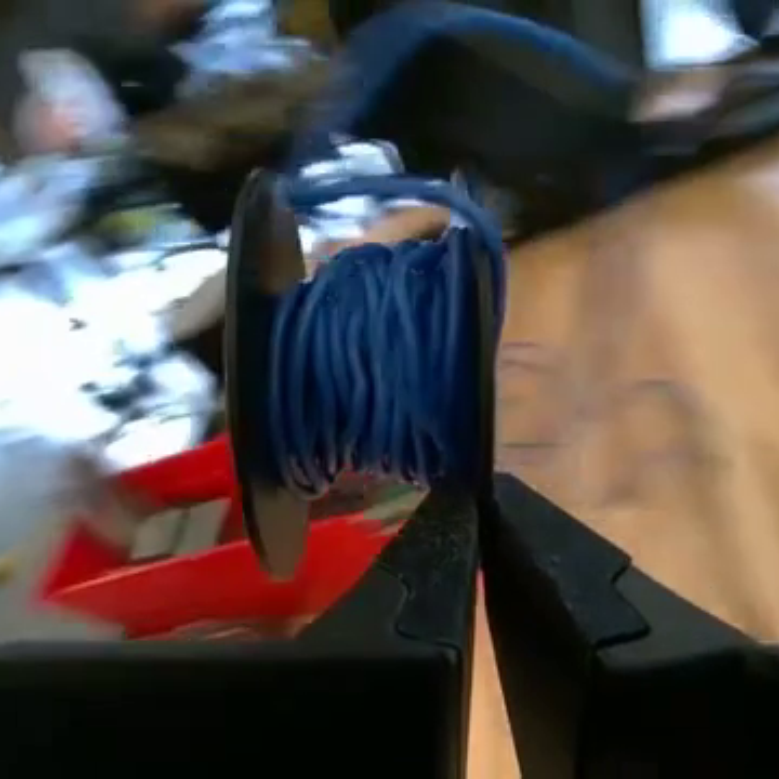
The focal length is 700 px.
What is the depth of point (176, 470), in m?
0.52
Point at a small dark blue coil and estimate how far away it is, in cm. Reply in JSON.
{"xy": [377, 338], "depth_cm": 12.0}
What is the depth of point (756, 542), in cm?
35.3
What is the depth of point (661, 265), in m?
0.54
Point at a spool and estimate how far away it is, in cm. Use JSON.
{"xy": [265, 267], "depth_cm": 12.2}
